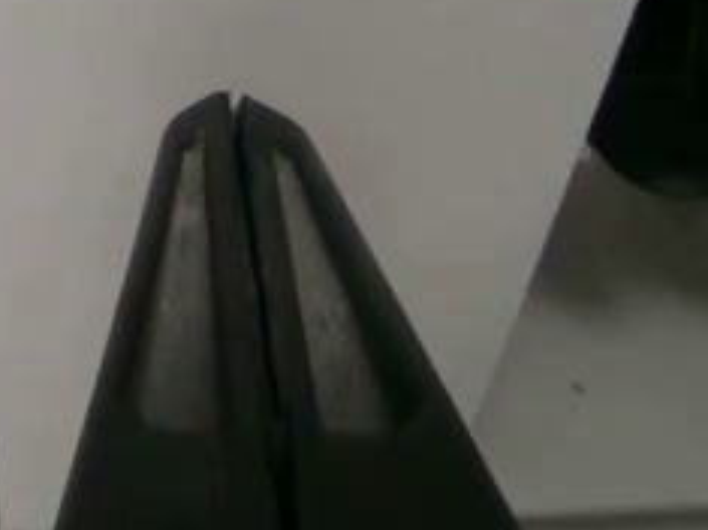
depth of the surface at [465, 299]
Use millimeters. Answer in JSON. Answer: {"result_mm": 383}
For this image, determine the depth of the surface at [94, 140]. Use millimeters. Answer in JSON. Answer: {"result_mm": 282}
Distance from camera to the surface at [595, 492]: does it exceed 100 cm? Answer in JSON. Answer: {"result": false}
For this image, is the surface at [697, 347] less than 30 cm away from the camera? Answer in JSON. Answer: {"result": false}
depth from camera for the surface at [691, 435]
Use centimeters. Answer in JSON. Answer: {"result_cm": 57.1}
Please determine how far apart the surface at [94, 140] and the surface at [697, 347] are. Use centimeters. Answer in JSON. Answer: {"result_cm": 42.8}
